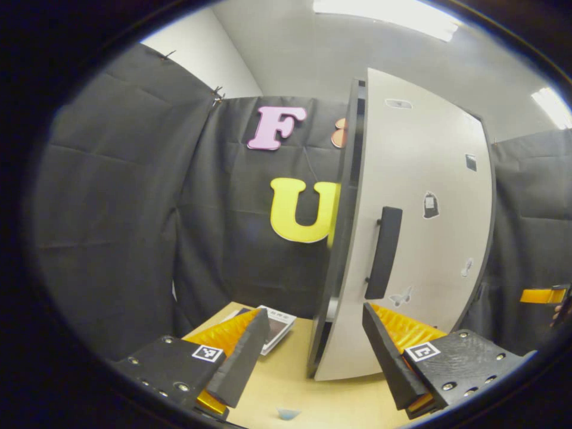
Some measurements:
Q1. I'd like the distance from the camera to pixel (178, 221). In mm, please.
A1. 926

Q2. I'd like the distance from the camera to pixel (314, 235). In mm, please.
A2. 847

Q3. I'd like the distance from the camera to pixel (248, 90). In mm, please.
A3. 2102

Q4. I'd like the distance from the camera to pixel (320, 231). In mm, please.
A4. 844

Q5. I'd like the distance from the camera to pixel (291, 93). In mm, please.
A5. 2407

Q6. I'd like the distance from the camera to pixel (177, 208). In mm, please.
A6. 934

